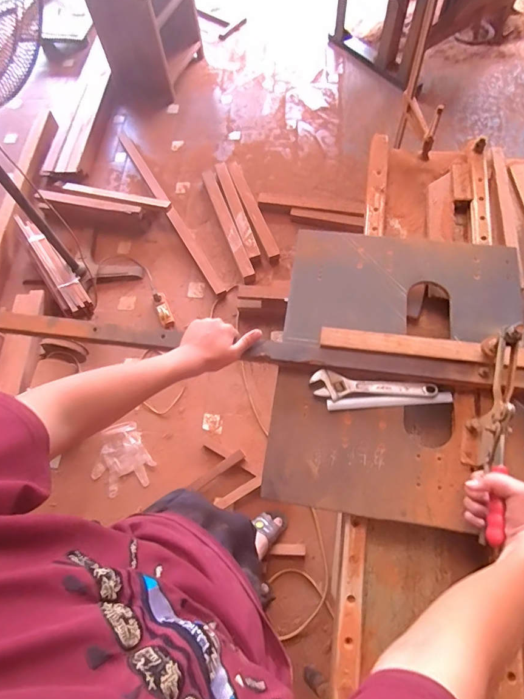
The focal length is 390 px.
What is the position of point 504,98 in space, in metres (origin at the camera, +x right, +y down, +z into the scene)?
(1.358, -1.399, 2.255)

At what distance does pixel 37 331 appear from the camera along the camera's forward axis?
2.219ft

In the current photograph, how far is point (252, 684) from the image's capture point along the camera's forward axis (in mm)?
321

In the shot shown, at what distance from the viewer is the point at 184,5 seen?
87.48 inches

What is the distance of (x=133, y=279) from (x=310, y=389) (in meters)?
1.37

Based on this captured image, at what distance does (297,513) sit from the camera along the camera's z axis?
1.35 m

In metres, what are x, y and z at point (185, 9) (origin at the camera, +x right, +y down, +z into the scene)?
(-0.428, -1.891, 2.241)

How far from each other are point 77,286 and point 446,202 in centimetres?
142.2

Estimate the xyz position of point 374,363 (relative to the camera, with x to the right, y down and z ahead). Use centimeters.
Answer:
(18.2, 2.3, 63.3)

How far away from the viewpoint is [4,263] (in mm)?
1868

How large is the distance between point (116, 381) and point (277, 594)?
44.23 inches

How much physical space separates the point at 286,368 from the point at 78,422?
13.30 inches

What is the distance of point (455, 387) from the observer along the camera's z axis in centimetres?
61.8

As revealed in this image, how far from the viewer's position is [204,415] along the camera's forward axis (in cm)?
149.8

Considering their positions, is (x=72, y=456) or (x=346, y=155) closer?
(x=72, y=456)

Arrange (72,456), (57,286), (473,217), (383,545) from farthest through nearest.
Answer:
1. (57,286)
2. (72,456)
3. (473,217)
4. (383,545)

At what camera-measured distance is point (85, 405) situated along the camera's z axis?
0.42 metres

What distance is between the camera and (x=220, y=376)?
1510 mm

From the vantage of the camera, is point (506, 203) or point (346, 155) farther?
point (346, 155)

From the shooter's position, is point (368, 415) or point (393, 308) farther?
point (393, 308)

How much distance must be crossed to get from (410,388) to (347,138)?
193.9 cm

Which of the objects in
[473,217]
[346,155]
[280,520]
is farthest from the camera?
[346,155]

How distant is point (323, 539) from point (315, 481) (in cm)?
84.9
